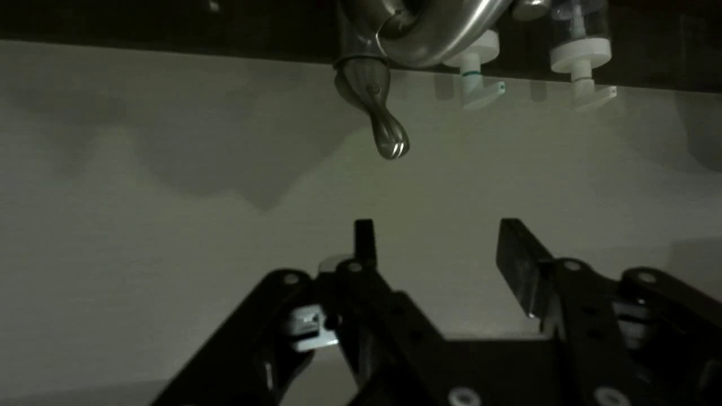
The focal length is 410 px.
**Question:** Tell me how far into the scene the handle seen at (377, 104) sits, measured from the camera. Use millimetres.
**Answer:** About 330 mm.

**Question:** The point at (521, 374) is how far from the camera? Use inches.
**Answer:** About 3.3 in.

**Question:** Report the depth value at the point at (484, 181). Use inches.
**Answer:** About 20.1 in.

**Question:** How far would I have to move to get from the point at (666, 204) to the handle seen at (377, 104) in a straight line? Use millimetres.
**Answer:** About 507 mm.

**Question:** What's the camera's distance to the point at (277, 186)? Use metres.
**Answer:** About 0.440 m.

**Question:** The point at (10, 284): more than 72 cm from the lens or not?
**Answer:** No.

